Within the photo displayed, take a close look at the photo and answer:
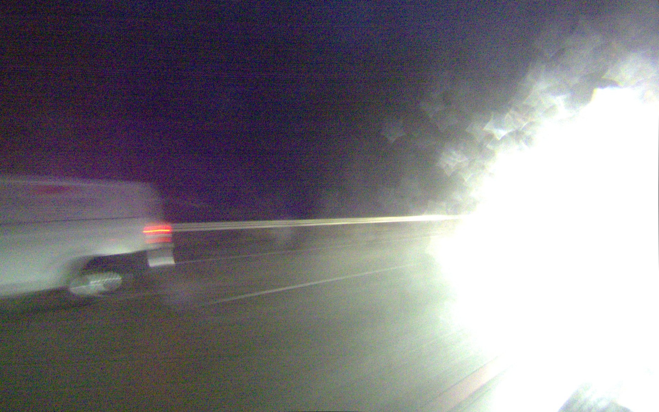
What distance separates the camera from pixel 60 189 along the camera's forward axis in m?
4.89

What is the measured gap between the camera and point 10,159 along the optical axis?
14.8 feet

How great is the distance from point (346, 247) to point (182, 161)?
18408mm

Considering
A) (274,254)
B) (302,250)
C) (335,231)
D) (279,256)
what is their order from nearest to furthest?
(279,256) → (274,254) → (302,250) → (335,231)

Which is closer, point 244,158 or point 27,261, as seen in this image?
point 27,261

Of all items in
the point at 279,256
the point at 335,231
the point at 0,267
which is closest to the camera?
the point at 0,267

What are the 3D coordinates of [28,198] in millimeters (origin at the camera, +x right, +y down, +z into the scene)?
(-4049, -43, 4649)

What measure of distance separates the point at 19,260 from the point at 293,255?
641 centimetres

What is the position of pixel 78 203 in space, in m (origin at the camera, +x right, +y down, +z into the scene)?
(-3.61, 0.01, 4.97)

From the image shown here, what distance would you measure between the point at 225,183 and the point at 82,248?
767 inches

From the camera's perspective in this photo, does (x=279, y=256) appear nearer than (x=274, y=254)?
Yes

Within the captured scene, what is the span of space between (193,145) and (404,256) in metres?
19.7

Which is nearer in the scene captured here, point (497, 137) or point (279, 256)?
point (279, 256)

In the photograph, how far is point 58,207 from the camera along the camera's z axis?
4.83 m

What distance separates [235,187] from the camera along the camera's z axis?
22.7 m

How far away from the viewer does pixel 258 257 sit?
30.5 feet

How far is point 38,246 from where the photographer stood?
462 cm

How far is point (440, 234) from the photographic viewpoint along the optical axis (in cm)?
1665

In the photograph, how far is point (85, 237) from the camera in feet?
16.3

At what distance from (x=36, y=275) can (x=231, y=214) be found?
1570 cm

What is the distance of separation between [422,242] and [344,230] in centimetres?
520

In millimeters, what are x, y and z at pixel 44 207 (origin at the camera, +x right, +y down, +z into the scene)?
(-3897, 74, 4728)

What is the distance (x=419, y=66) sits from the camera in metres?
1.17
